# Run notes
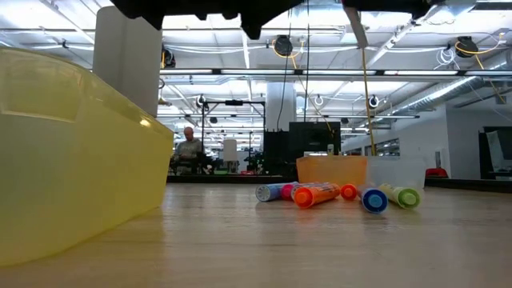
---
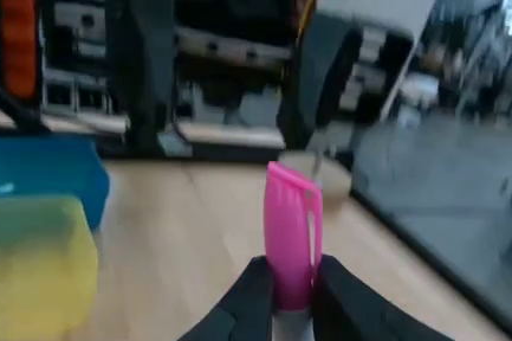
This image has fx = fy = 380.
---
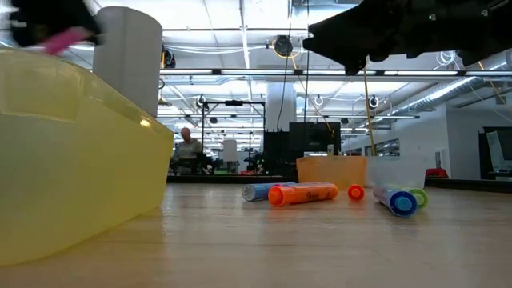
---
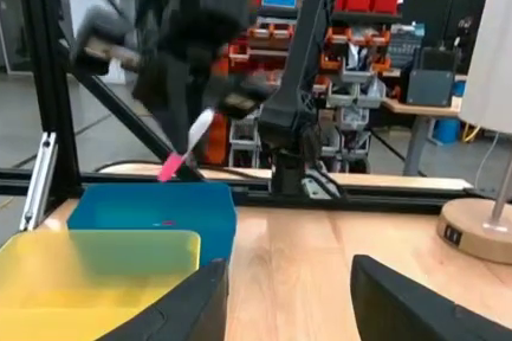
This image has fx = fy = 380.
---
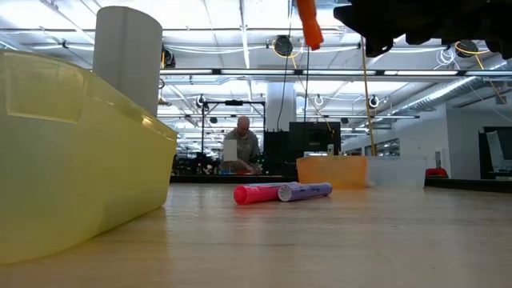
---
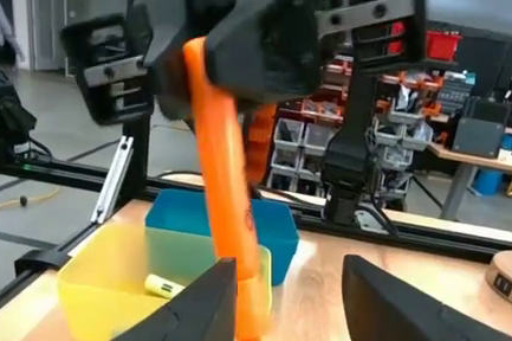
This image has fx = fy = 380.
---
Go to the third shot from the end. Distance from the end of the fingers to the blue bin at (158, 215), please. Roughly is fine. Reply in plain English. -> Around 17 inches to the blue bin at (158, 215).
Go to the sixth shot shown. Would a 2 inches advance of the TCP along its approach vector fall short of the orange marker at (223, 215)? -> No
